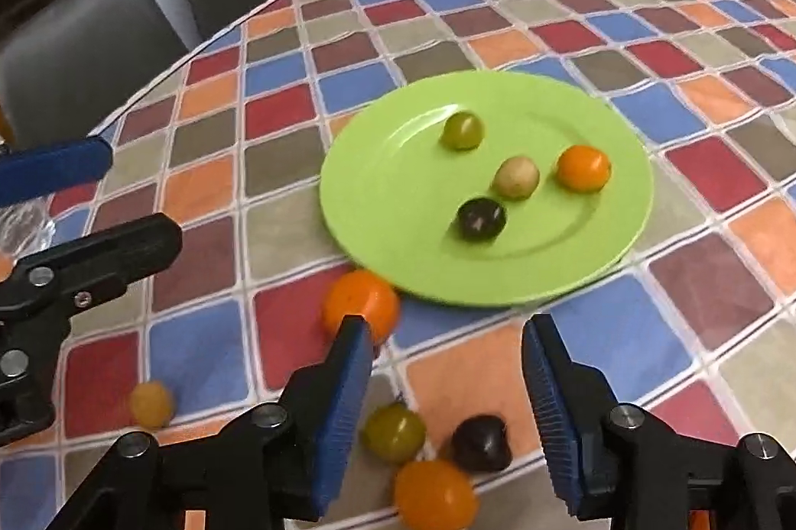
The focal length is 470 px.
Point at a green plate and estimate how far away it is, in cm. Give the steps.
Pixel: (394, 201)
Edges: (319, 179), (653, 198)
Span in the image = √((653 - 319)² + (198 - 179)²) = 335 px
Actual span ≈ 21.9 cm
Depth = focal length × actual span / span in the image = 470 × 21.9 / 335 = 30.7 cm
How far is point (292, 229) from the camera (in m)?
0.31
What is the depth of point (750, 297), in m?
0.24
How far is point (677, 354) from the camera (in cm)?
22.5
